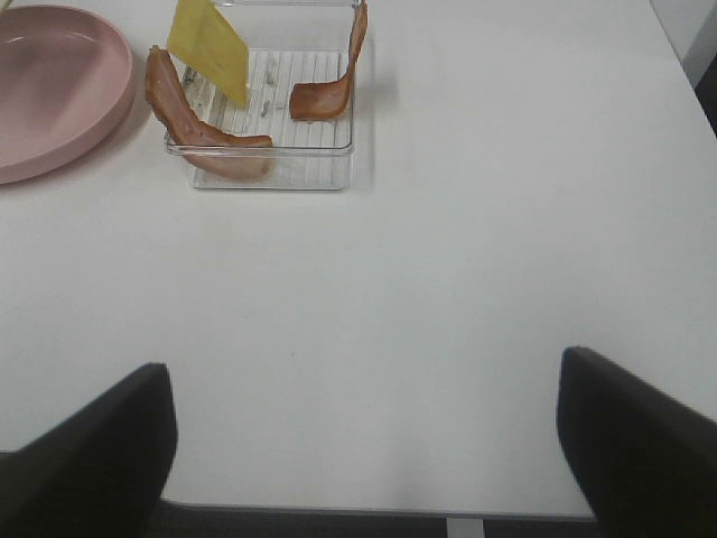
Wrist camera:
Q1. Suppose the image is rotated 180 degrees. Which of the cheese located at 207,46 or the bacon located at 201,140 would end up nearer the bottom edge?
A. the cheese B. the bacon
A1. A

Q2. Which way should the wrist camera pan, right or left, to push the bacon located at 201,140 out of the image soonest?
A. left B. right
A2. B

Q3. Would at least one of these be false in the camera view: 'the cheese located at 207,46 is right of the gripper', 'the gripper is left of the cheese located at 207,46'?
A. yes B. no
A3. A

